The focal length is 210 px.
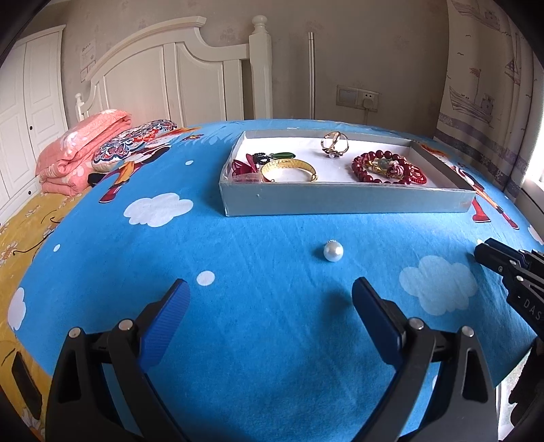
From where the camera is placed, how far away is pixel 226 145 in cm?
34.7

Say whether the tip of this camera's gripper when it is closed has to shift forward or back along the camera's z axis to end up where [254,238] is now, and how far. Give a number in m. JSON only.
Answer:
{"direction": "forward", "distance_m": 0.032}

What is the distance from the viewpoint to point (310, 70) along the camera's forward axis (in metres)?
0.604

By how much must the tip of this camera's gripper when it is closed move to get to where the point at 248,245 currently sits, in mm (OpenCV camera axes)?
(-17, -18, 26)

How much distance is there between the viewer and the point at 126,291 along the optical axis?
0.120m

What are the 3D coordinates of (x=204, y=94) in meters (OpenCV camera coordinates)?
(-0.298, -0.579, 0.778)

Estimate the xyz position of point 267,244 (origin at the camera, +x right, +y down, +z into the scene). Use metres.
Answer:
(-0.003, 0.016, 0.157)

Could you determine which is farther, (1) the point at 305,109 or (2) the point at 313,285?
(1) the point at 305,109

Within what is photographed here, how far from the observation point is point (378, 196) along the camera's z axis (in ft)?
0.550

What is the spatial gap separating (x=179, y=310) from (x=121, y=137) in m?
0.864

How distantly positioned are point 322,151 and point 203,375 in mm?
302

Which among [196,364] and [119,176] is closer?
[196,364]

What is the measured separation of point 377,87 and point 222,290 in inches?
35.67

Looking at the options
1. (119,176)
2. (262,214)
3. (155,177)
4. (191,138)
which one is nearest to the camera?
(262,214)

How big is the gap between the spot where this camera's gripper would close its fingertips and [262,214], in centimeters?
6.7

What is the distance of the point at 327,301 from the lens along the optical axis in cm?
11.7

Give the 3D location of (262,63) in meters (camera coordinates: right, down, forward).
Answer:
(-0.033, -0.619, 0.634)

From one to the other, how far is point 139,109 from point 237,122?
872mm

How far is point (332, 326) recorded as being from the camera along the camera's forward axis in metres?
0.104

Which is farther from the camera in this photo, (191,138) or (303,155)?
(191,138)

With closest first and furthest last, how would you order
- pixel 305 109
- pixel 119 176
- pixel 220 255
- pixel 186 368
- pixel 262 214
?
pixel 186 368
pixel 220 255
pixel 262 214
pixel 119 176
pixel 305 109

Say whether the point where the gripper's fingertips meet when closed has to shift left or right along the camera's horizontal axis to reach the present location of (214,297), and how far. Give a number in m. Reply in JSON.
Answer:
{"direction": "left", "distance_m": 0.035}

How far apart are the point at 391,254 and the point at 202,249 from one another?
14.6cm

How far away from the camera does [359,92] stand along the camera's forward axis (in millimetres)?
671

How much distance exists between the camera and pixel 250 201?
0.172 meters

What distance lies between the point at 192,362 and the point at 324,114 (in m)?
0.902

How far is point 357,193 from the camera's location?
0.547 feet
